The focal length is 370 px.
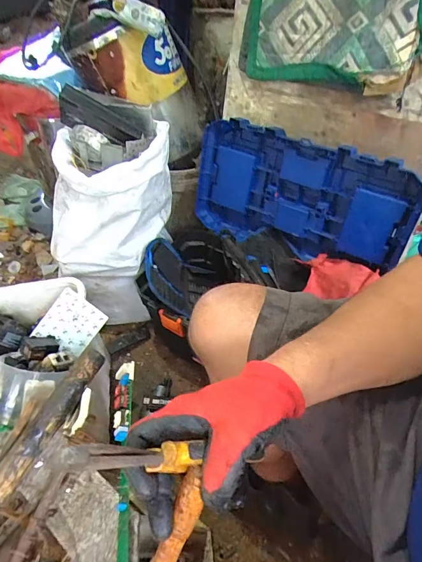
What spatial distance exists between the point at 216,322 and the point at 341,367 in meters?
0.150

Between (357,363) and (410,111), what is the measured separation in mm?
561

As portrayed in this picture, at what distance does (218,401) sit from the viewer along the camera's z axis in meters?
0.308

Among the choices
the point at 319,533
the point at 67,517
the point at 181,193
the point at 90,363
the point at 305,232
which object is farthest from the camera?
the point at 181,193

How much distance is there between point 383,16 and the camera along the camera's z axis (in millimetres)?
655

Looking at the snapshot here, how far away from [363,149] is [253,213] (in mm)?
278

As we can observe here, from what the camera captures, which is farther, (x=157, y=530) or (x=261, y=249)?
(x=261, y=249)

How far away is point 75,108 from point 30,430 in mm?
615

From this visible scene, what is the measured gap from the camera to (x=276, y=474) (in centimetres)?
58.3

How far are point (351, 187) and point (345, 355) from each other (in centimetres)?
50.9

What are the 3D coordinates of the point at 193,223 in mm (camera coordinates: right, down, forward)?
(-51, -165, 1075)

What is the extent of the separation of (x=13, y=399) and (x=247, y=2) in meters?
0.841

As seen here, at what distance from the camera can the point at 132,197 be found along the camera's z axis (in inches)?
28.95

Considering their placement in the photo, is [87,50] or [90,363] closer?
[90,363]

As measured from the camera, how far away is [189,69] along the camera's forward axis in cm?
88.4

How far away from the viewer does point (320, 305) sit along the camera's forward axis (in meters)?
0.434

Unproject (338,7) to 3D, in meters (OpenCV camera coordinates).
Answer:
(0.223, -0.481, 0.653)

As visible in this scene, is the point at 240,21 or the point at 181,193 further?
the point at 181,193

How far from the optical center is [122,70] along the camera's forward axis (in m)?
0.790

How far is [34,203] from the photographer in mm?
1184

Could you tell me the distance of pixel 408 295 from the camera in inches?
13.84

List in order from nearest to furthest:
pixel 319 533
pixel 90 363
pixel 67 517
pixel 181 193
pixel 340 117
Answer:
pixel 67 517, pixel 90 363, pixel 319 533, pixel 340 117, pixel 181 193

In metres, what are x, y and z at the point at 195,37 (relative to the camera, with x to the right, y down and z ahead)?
(-0.044, -0.691, 1.053)
